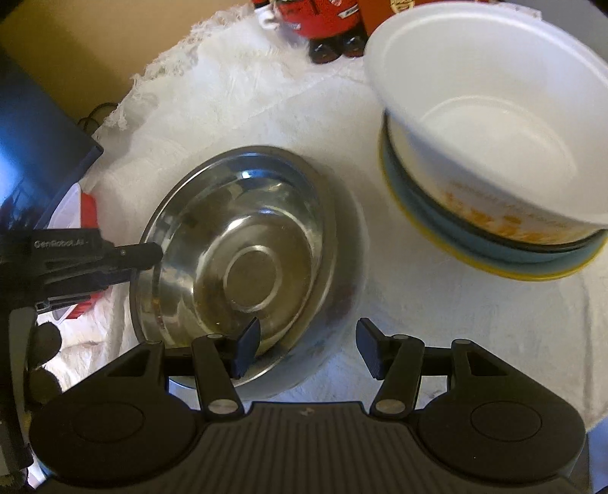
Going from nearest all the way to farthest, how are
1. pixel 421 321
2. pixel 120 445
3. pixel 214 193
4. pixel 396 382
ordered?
1. pixel 120 445
2. pixel 396 382
3. pixel 421 321
4. pixel 214 193

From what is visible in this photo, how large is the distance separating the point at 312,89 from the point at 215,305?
262 millimetres

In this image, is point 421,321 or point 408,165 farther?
point 421,321

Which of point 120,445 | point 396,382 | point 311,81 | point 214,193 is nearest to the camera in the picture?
point 120,445

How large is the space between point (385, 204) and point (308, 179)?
67mm

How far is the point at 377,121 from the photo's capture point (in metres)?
0.24

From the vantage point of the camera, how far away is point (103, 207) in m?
0.31

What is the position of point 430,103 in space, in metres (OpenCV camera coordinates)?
(0.079, -0.096, 0.150)

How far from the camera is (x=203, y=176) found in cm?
21.7

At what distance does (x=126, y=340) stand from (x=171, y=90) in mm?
341

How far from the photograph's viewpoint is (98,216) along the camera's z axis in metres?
0.30

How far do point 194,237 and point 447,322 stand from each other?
0.20 metres

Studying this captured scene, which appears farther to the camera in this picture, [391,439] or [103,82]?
[103,82]

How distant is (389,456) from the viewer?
0.04m

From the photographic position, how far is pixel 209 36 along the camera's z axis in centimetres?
29.6

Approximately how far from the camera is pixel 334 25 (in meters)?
0.25

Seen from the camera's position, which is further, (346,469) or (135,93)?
(135,93)

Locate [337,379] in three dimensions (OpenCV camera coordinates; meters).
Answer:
(0.019, 0.078, 0.161)

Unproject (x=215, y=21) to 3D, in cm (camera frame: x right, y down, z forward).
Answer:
(-13.0, -32.7, 28.3)

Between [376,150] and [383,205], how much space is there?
58mm

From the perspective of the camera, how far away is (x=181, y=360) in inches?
3.14

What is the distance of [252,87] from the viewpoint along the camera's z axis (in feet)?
1.06

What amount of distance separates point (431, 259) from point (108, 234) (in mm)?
360
